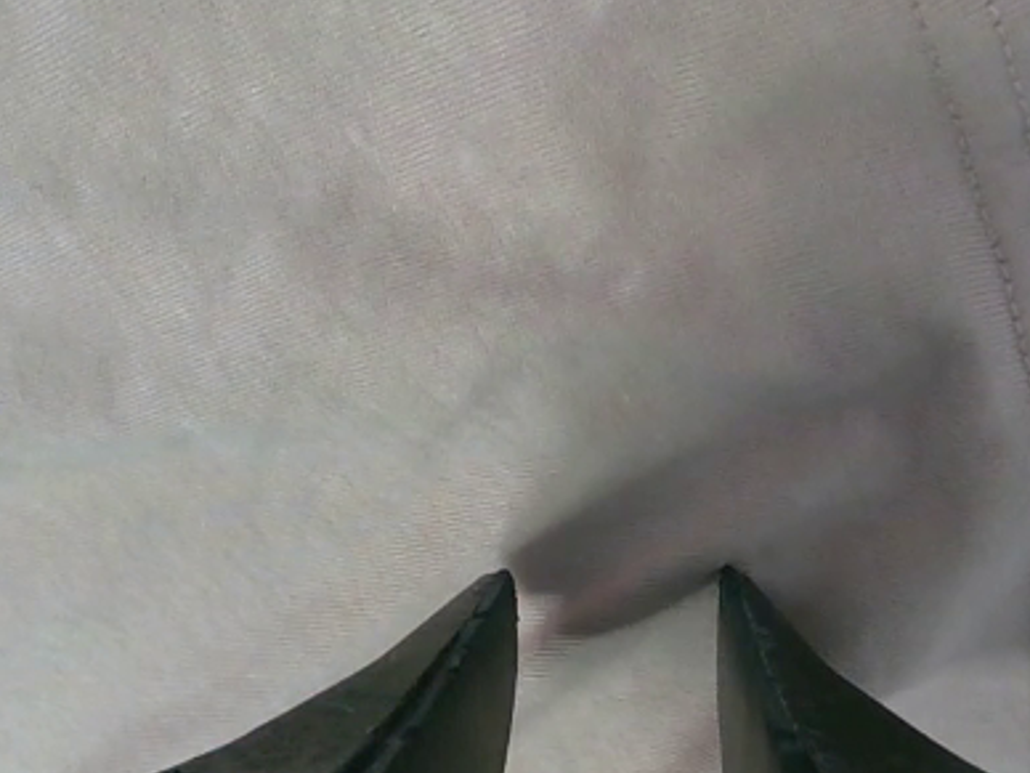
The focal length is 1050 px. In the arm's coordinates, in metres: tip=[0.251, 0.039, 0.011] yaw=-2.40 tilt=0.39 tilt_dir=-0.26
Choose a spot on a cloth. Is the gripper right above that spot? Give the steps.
Cloth: pixel (285, 213)
Spot straight below the gripper: (619, 587)
Error right in the image ≈ -0.041 m
Error up in the image ≈ 0.053 m
Image right, in the arm's axes = (cos(yaw), sin(yaw)) = (cos(-2.40), sin(-2.40)) = (-0.737, -0.675)
Image up, in the arm's axes = (-sin(yaw), cos(yaw)) = (0.675, -0.737)
Move = error right * image right + error up * image up = -0.041 * (-0.737, -0.675) + 0.053 * (0.675, -0.737) = (0.066, -0.011) m
Goal = tip + move = (0.251, 0.039) + (0.066, -0.011) = (0.317, 0.028) m
Length of the move = sqrt(0.066^2 + (-0.011)^2) = 0.067 m
Lined up (within 0.02 m)? 0.067 >= 0.02, so no
